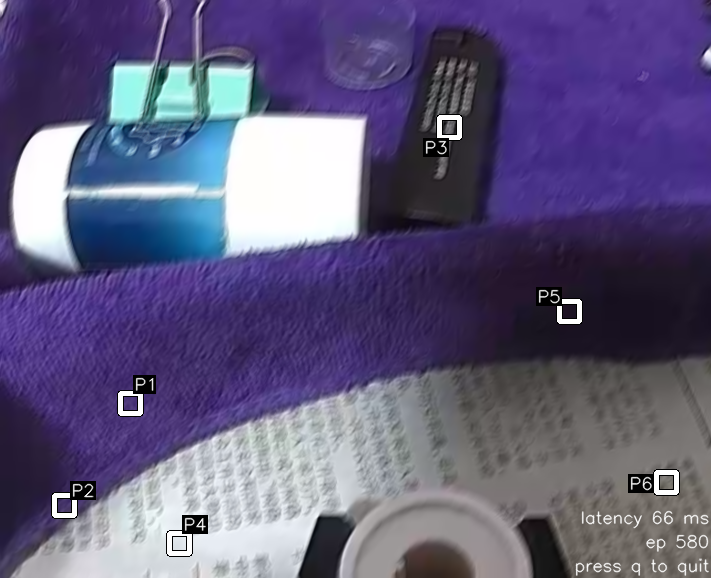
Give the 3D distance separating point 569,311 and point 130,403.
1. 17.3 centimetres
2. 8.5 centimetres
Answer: 2. 8.5 centimetres
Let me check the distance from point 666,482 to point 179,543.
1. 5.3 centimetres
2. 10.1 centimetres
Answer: 2. 10.1 centimetres
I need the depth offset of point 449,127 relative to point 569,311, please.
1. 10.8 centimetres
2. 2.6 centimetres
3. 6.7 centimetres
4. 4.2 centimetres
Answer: 4. 4.2 centimetres
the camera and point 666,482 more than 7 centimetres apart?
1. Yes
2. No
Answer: 1. Yes
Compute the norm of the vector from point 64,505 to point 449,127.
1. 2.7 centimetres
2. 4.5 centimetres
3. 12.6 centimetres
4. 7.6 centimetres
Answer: 3. 12.6 centimetres
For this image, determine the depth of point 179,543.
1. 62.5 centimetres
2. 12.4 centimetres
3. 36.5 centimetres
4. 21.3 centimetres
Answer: 2. 12.4 centimetres
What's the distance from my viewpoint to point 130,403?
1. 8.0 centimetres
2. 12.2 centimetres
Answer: 2. 12.2 centimetres
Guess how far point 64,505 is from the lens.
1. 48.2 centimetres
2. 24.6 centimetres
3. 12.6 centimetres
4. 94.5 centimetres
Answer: 3. 12.6 centimetres
